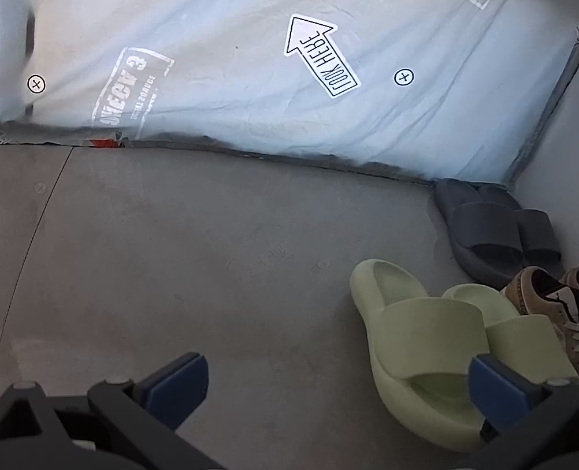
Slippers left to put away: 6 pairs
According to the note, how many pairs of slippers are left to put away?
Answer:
6 pairs
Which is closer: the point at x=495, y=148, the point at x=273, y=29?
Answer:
point at x=273, y=29
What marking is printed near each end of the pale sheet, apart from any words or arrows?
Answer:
There is a small circle with a cross inside it.
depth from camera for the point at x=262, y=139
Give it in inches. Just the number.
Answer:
25.1
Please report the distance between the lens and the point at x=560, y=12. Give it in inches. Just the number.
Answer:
20.8
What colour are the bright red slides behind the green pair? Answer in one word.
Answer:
Grey
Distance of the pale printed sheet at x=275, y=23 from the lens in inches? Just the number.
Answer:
20.2
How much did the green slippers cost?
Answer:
The photo can't show what the green slippers cost.
